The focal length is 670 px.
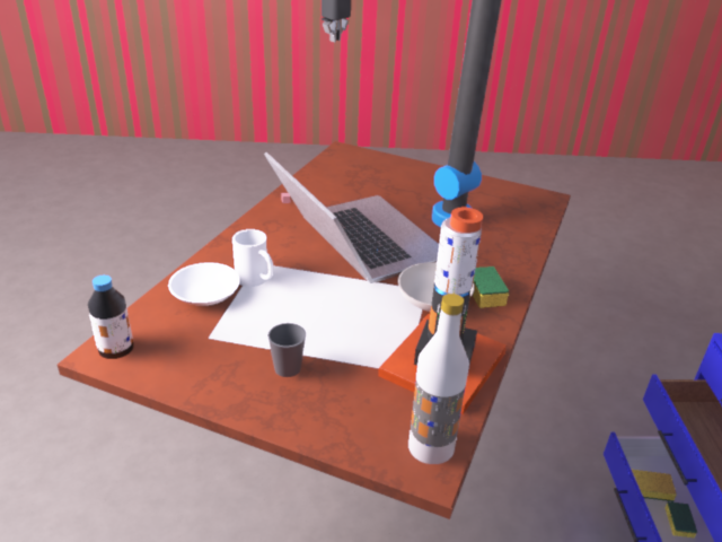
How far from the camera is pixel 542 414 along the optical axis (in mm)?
2274

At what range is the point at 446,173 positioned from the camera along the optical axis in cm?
162.9

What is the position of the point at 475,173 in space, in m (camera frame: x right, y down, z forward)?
(0.283, -0.242, 1.647)

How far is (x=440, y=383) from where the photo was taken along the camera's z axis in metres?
0.976

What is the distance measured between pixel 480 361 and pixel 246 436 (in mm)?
443

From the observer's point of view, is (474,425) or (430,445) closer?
(430,445)

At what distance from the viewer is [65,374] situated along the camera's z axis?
4.083ft

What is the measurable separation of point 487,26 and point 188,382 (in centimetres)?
94.5

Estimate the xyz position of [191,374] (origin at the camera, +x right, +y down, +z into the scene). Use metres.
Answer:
(-0.305, 0.186, 1.227)

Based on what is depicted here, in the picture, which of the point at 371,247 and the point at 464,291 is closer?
the point at 464,291

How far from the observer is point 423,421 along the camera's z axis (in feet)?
3.383

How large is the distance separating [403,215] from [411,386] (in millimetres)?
649

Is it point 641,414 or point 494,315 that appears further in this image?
point 641,414

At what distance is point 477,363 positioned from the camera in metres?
1.245

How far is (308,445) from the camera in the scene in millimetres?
1099

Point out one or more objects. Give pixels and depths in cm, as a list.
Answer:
- bowl (204, 283): 145.2 cm
- can (456, 260): 110.2 cm
- bottle (109, 320): 120.5 cm

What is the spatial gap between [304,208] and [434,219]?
34.1cm

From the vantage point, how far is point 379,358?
1279 mm
